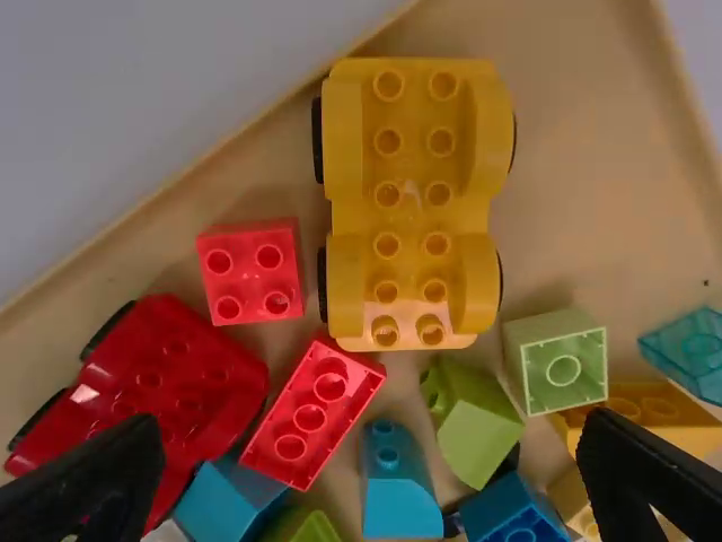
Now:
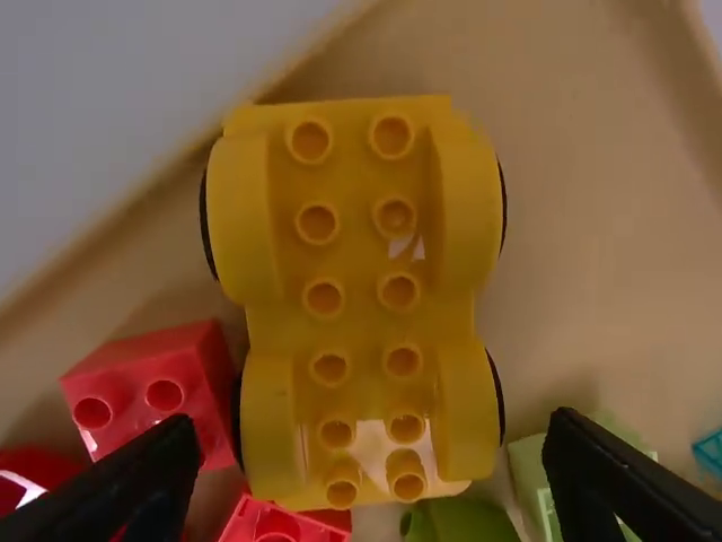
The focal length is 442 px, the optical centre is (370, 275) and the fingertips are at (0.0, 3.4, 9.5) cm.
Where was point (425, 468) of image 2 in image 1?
[444, 326]
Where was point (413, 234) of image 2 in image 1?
[452, 154]
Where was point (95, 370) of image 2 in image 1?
[222, 233]
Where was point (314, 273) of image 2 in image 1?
[382, 177]
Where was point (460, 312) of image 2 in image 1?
[479, 211]
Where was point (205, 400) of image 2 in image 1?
[292, 267]
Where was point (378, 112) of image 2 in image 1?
[435, 68]
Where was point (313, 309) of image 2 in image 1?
[379, 203]
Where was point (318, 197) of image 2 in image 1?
[391, 123]
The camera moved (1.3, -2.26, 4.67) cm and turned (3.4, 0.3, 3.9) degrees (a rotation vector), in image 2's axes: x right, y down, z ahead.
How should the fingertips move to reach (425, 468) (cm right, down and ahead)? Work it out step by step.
In image 1: (444, 326)
Lens distortion: small
With the camera's turn undone = (444, 326) rotated by (-3.4, -0.3, -3.9) degrees = (446, 348)
Shift in y = 348 - 468 = -120 px
Pixels from centre = 348 - 275 = 73 px
Depth = (focal length * move down - pixels from centre * move ahead) / shift = (442 * (-2.26) - 73 * 4.67) / (-120) = (-998.92 - 340.91) / (-120) = -1339.83 / (-120) = 11.2 cm
Right of the camera = (x - centre x) * depth / focal length = (425 - 370) * 11.2 / 442 = 1.4 cm
Down from the camera = (y - centre y) * depth / focal length = (468 - 275) * 11.2 / 442 = 4.9 cm
From the fingertips = (right, down, depth) - fingertips = (1.4, 4.9, 11.2) - (0.0, 3.4, 9.5) = (1.4, 1.5, 1.7) cm
If I closed now, would that point be between the fingertips? no
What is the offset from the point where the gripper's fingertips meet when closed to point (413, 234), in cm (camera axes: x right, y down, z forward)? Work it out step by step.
In image 1: (452, 154)
Lens distortion: small
With the camera's turn undone = (452, 154) rotated by (-3.4, -0.3, -3.9) degrees = (441, 177)
Shift in y = 177 - 234 = -57 px
Pixels from centre = 177 - 275 = -98 px
Depth = (focal length * move down - pixels from centre * move ahead) / shift = (442 * (-2.26) - (-98) * 4.67) / (-57) = (-998.92 - (-457.66)) / (-57) = -541.26 / (-57) = 9.5 cm
Right of the camera = (x - centre x) * depth / focal length = (413 - 370) * 9.5 / 442 = 0.9 cm
Down from the camera = (y - centre y) * depth / focal length = (234 - 275) * 9.5 / 442 = -0.9 cm
From the fingertips = (right, down, depth) - fingertips = (0.9, -0.9, 9.5) - (0.0, 3.4, 9.5) = (0.9, -4.3, 0.0) cm
If I closed now, would that point be between the fingertips? no
